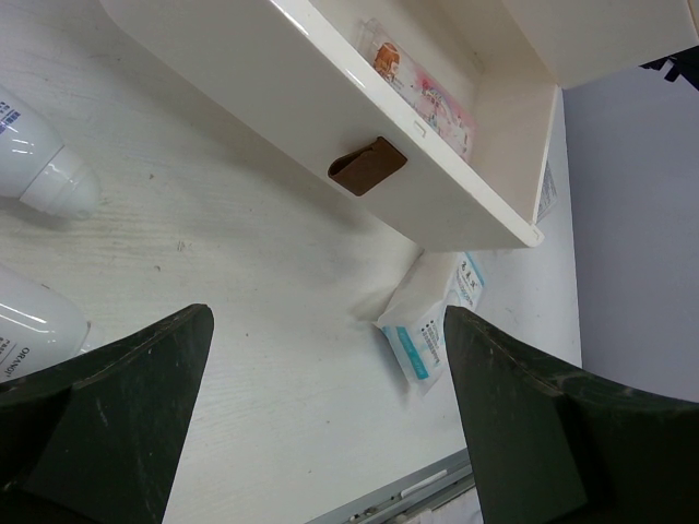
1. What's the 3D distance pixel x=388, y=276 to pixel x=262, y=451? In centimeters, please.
18
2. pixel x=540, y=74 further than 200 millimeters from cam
Yes.
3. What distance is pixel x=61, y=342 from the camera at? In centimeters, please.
19
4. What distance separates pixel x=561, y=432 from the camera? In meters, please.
0.07
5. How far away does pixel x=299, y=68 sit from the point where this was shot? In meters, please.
0.17
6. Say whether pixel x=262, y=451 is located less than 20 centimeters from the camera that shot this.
No.
